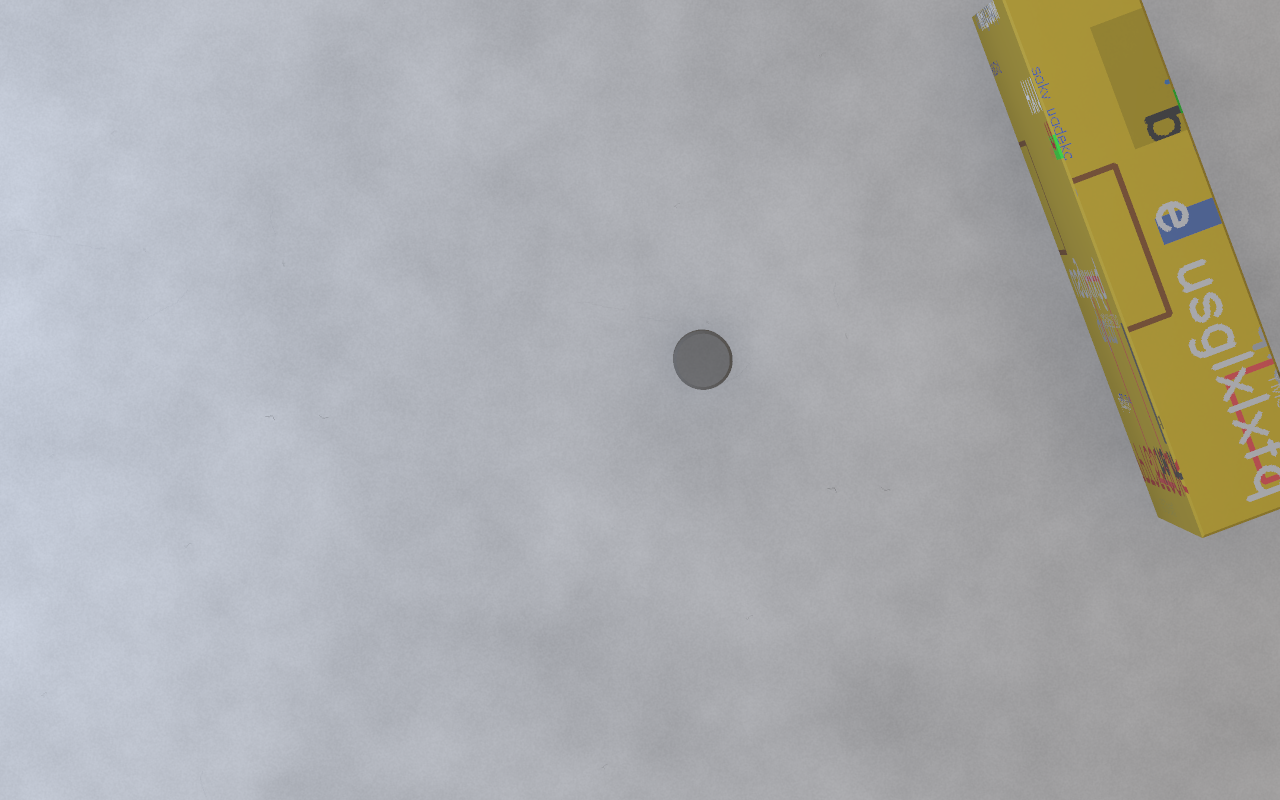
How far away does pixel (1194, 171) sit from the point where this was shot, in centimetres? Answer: Roughly 110.3 centimeters.
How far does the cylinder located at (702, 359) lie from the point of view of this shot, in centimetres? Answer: The depth is 117.7 centimeters.
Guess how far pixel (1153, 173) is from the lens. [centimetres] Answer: Roughly 110.3 centimeters from the viewpoint.
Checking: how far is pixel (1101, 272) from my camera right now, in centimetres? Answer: 111.0 centimeters, roughly.
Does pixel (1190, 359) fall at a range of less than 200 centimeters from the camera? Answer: yes
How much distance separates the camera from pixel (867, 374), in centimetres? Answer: Close to 120.3 centimeters.
